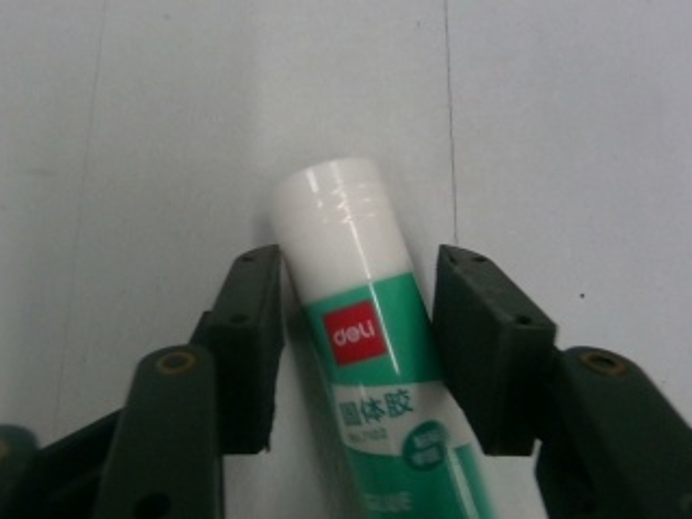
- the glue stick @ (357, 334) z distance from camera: 3.5 inches
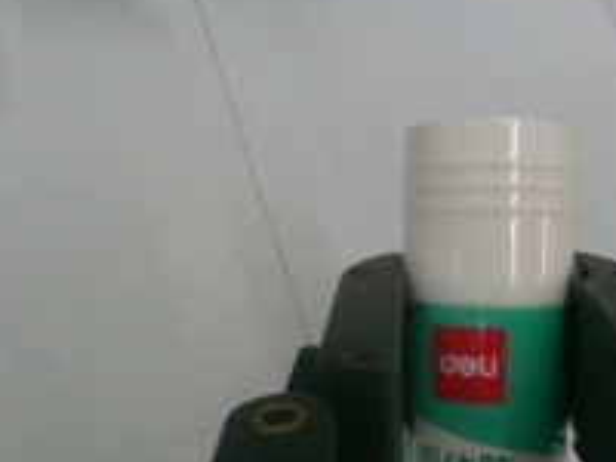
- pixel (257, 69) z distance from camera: 9.8 inches
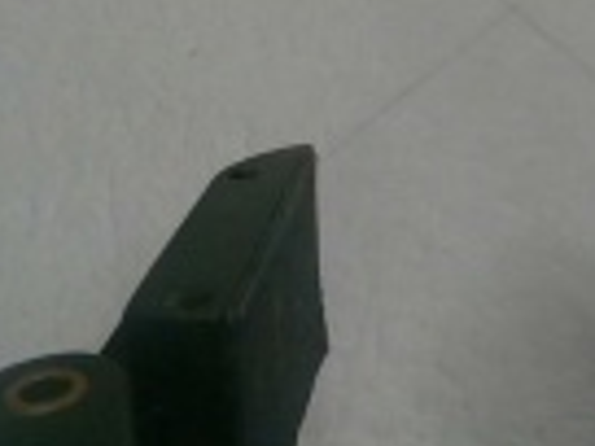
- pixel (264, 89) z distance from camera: 5.9 inches
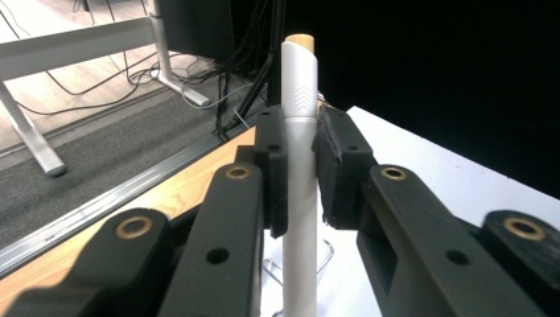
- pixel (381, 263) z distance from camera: 3.0 inches
